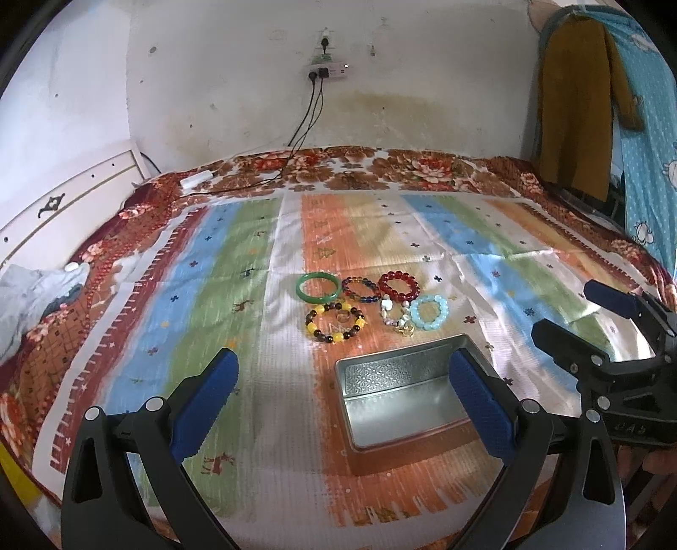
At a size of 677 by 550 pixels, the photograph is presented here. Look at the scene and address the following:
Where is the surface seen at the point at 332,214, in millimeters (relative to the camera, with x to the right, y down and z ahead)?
(-26, -167, 656)

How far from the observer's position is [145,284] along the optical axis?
1.359 feet

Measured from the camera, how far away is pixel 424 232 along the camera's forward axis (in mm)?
584

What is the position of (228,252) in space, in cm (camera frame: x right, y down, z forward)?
(-24.0, -5.7, 50.8)

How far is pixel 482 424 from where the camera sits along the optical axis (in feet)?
0.239

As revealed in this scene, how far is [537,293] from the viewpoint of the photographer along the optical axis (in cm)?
40.4

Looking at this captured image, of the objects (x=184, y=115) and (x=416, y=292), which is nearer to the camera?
(x=416, y=292)

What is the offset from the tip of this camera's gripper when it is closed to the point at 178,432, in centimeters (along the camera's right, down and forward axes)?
(-5.0, 1.2, -7.3)

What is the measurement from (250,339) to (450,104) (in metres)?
1.272

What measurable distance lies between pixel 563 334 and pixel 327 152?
1110mm

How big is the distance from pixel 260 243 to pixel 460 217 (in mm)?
543

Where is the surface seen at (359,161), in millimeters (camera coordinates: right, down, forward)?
(70, -491, 1003)

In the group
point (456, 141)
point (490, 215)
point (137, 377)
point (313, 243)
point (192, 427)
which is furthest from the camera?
point (456, 141)

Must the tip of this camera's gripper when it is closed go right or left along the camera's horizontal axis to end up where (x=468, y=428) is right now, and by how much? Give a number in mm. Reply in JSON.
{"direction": "right", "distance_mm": 108}

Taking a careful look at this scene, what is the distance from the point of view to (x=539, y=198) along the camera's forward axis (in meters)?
0.894

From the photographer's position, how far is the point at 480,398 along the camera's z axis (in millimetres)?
78

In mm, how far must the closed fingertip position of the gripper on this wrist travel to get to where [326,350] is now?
194

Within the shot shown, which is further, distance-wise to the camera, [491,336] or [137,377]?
[491,336]

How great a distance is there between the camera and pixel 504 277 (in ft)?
1.473

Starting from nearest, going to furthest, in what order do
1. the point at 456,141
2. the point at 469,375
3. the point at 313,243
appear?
the point at 469,375
the point at 313,243
the point at 456,141

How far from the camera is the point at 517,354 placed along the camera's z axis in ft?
0.965

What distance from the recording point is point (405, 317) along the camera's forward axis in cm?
36.3

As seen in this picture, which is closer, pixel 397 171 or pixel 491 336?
pixel 491 336

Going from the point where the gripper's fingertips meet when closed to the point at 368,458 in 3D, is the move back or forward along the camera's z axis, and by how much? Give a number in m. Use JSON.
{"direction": "forward", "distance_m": 0.031}

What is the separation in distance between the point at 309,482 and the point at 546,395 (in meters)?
0.288

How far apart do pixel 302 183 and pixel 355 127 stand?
1.349 ft

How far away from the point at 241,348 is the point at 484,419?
0.298m
